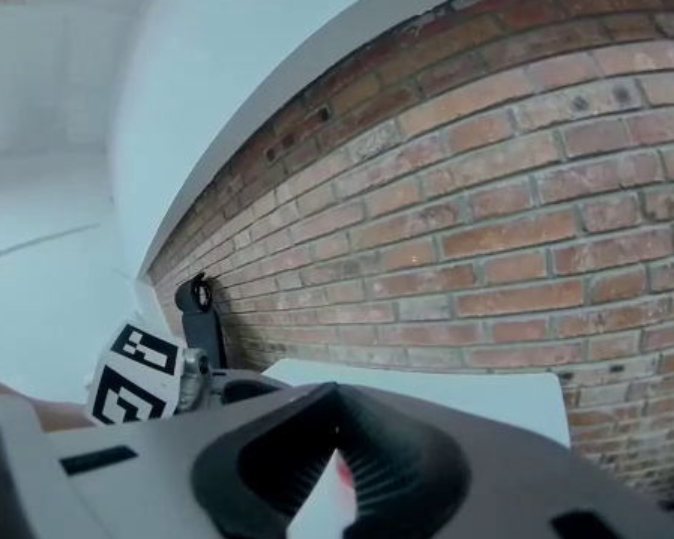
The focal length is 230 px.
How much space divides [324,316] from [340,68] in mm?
581

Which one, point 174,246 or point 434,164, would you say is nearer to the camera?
point 434,164

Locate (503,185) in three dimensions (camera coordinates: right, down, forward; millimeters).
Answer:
(259, -134, 294)

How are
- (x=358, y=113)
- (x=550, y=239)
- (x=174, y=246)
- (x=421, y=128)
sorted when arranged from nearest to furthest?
(x=550, y=239) → (x=421, y=128) → (x=358, y=113) → (x=174, y=246)

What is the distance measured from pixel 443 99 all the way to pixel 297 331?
0.674m

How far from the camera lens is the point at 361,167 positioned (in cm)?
42.8

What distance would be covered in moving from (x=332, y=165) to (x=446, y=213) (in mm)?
256

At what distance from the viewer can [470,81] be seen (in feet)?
0.889

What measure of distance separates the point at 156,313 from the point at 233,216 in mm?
1889

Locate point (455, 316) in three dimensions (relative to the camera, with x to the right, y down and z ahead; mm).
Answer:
(225, 88, 395)

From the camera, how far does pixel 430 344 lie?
441mm

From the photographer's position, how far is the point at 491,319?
355 mm

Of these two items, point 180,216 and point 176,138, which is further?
point 180,216

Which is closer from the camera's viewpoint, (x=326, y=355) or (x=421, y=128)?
(x=421, y=128)

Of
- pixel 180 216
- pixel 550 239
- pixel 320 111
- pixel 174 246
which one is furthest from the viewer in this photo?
pixel 174 246

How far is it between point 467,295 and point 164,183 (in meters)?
0.999

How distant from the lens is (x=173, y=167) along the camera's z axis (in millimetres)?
623

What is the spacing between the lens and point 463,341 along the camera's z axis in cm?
39.7

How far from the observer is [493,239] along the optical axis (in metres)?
0.325

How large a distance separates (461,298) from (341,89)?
1.563 ft

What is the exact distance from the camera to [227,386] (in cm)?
20.4

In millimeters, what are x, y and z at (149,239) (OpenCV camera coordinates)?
(-986, -162, 1010)

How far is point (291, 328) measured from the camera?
2.285 ft
